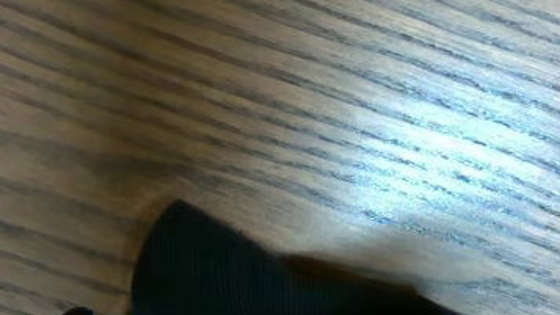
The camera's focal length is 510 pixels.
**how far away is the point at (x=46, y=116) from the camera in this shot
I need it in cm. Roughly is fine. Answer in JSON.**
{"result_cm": 11}

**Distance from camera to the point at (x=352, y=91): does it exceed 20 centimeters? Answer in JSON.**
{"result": false}

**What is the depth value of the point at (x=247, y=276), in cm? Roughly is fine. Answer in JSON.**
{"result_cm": 11}

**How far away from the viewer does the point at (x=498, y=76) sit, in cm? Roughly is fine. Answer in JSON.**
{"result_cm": 11}

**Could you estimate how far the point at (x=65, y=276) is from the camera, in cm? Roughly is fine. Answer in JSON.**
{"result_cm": 11}

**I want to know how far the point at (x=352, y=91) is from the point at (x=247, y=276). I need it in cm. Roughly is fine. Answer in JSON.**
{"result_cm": 5}

